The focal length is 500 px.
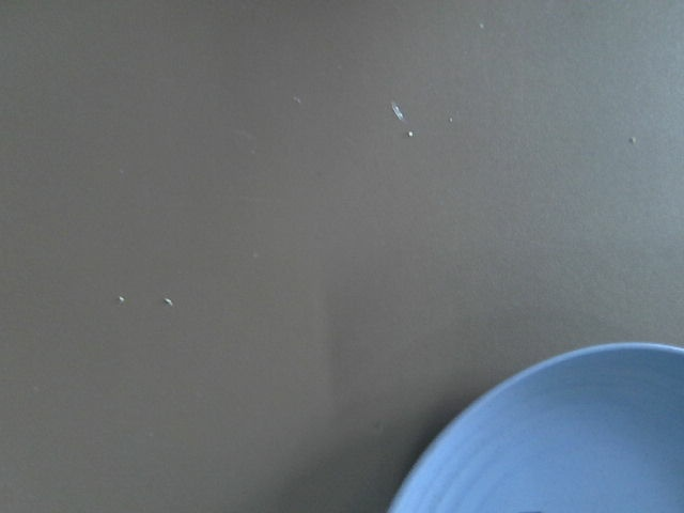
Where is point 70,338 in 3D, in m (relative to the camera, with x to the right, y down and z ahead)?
(-0.106, 0.031, 0.193)

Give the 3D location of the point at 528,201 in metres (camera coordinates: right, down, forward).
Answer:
(0.086, -0.027, 0.230)

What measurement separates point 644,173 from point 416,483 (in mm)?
182

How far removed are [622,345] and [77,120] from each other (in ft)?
0.780

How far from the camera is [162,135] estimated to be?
20.5 centimetres

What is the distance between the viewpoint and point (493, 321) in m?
0.223

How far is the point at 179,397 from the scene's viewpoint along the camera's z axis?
0.651 ft

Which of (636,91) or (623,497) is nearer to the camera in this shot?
(623,497)

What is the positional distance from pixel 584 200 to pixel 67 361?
0.770 ft

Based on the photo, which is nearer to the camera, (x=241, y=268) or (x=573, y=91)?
(x=241, y=268)

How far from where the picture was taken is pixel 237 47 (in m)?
0.213

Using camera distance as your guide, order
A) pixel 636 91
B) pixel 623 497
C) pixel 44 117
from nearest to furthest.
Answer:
pixel 44 117
pixel 623 497
pixel 636 91

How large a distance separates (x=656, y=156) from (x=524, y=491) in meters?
0.172

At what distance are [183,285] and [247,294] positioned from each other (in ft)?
0.085

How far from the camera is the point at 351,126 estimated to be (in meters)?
0.218

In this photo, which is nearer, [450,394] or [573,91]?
[450,394]

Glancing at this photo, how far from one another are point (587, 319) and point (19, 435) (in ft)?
0.799

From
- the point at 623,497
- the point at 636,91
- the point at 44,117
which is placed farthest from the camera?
the point at 636,91

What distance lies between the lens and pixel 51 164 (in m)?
0.197

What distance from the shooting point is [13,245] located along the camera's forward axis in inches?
7.56

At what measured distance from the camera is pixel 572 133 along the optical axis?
0.237 metres

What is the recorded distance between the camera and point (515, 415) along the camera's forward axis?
20.9 cm

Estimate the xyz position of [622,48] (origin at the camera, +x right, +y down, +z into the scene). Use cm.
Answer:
(13.9, -10.4, 24.5)
